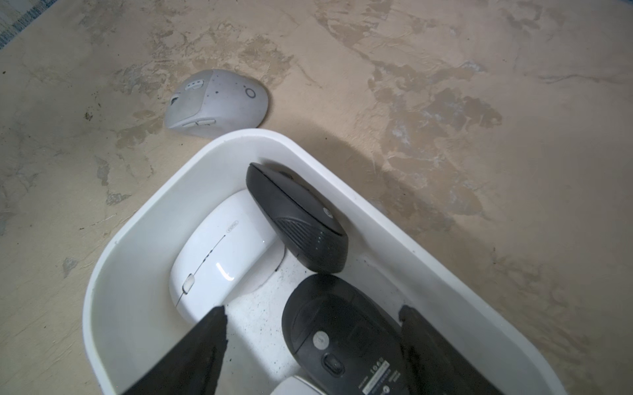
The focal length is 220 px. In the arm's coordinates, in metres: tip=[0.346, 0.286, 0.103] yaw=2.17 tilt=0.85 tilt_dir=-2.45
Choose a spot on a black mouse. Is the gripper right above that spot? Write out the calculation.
Black mouse: at (342, 338)
Spot straight below the gripper: (322, 312)
Error right in the image ≈ 0.013 m
Error up in the image ≈ -0.015 m
Image right, in the arm's axes = (cos(yaw), sin(yaw)) = (cos(2.17), sin(2.17)) = (-0.564, 0.826)
Image up, in the arm's axes = (-sin(yaw), cos(yaw)) = (-0.826, -0.564)
Move = error right · image right + error up · image up = 0.013 · (-0.564, 0.826) + (-0.015) · (-0.826, -0.564) = (0.005, 0.019) m
Target = tip + move = (0.346, 0.286) + (0.005, 0.019) = (0.351, 0.305) m
Distance to move = √(0.005² + 0.019²) = 0.01965 m
Lined up (within 0.02 m)? 0.01965 < 0.02, so yes
